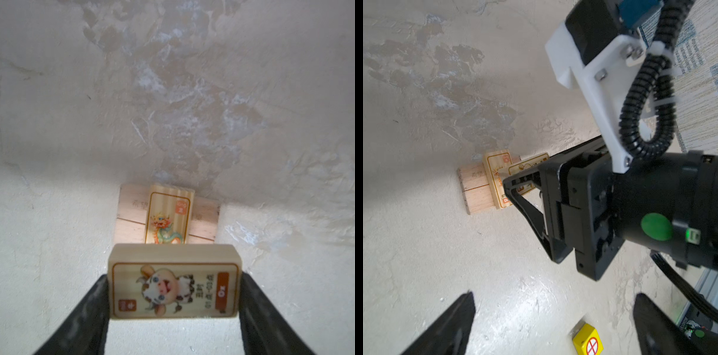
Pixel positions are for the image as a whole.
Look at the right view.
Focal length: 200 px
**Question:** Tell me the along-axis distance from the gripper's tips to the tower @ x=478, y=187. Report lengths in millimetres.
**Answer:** 132

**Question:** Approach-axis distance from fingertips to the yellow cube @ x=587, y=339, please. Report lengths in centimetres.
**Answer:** 7.6

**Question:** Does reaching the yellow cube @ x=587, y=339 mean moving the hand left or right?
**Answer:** right

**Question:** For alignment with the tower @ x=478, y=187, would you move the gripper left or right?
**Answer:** left

